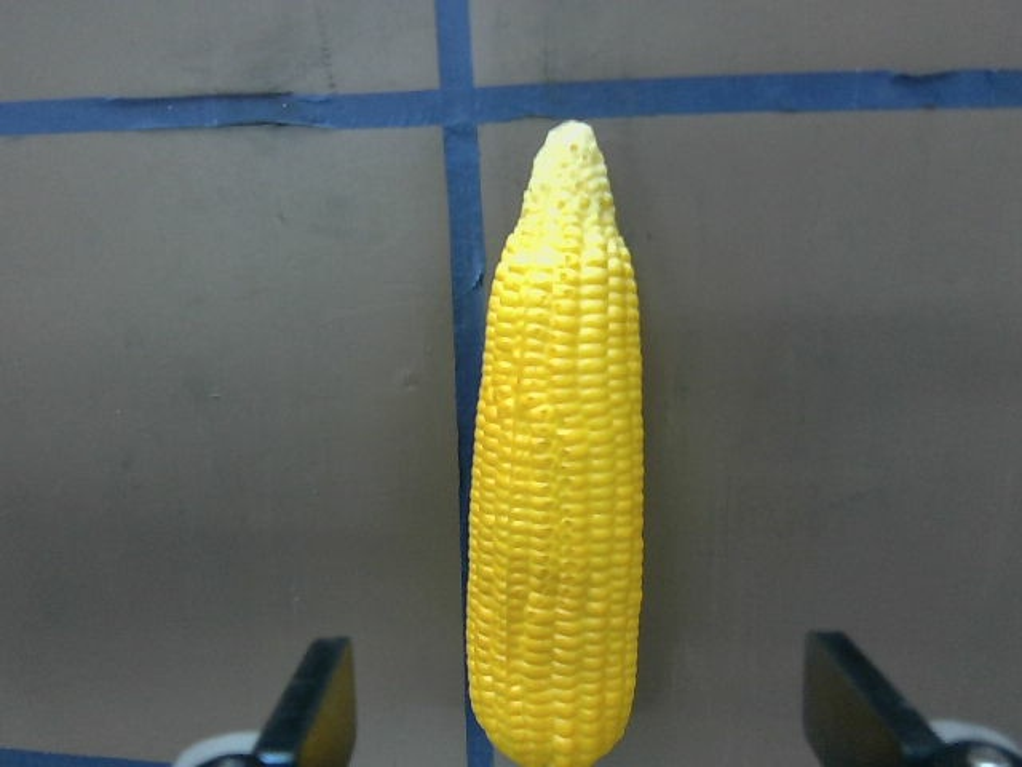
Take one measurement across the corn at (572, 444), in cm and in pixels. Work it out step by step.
Actual span: about 4.6 cm
Endpoints: (475, 442), (643, 447)
Span in the image = sqrt((643 - 475)^2 + (447 - 442)^2) = 168 px
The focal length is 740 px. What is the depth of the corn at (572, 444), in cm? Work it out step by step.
Distance from the camera = focal length * actual span / span in the image = 740 * 4.6 / 168 = 20.3 cm
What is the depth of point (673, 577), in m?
0.24
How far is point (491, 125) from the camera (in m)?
0.22
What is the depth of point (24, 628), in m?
0.28
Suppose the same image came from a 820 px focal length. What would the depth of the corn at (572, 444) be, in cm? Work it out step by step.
Distance from the camera = focal length * actual span / span in the image = 820 * 4.6 / 168 = 22.5 cm
